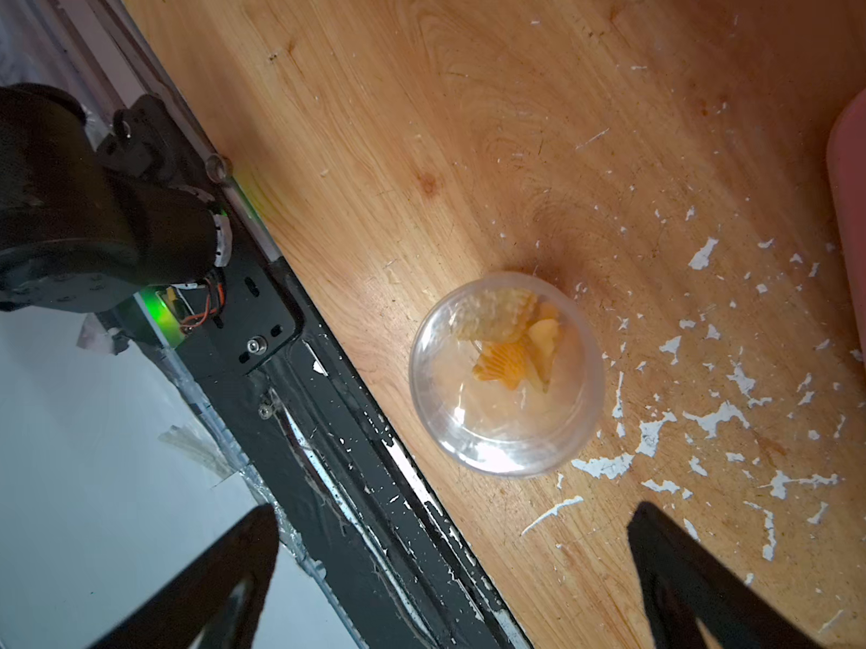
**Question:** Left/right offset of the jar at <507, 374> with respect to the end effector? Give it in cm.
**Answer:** 1.6 centimetres right, roughly.

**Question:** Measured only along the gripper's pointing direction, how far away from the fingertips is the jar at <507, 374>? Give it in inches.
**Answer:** Estimated 1.4 inches.

